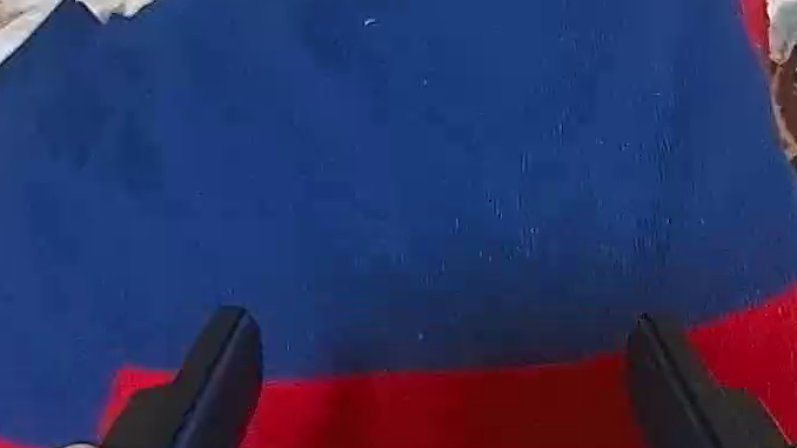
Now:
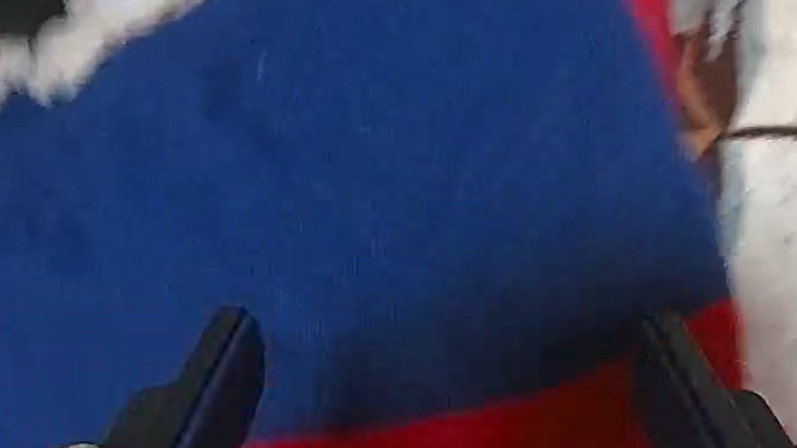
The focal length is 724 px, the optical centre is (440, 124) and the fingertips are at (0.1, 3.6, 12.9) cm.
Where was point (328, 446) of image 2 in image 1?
[368, 387]
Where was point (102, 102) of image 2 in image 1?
[167, 25]
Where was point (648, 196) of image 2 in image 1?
[753, 193]
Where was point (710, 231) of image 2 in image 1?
out of view
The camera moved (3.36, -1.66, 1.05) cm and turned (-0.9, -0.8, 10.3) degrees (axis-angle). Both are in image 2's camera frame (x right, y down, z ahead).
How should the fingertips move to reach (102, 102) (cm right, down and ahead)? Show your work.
In image 1: (167, 25)
Lens distortion: too large to triangulate
Estimated depth ≈ 31.6 cm
Right of the camera ≈ -16.0 cm
Down from the camera ≈ -1.0 cm
From the fingertips = (right, down, depth) − fingertips = (-16.0, -1.0, 31.6) − (0.1, 3.6, 12.9) = (-16.1, -4.6, 18.7) cm
Between the fingers? no
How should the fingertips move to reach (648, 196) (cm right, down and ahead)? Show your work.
In image 1: (753, 193)
Lens distortion: too large to triangulate
Estimated depth ≈ 15.4 cm
Right of the camera ≈ 4.6 cm
Down from the camera ≈ 1.6 cm
From the fingertips = (right, down, depth) − fingertips = (4.6, 1.6, 15.4) − (0.1, 3.6, 12.9) = (4.5, -2.0, 2.5) cm
Between the fingers? no
